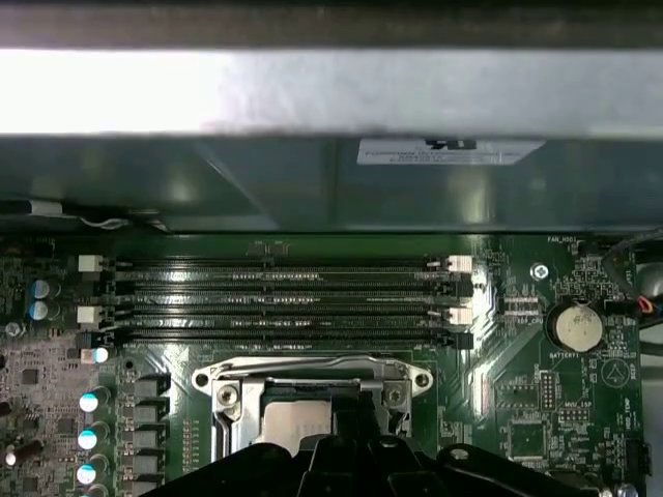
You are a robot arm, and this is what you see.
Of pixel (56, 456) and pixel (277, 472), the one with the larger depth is pixel (56, 456).
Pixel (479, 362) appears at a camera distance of 17.6 cm.
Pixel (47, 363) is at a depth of 17.6 cm.
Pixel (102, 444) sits 17.3 cm from the camera.
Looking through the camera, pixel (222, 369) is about 17.4 cm away.
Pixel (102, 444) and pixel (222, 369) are 6.1 cm apart.
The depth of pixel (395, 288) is 17.6 cm.
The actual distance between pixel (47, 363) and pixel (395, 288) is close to 15.4 cm.
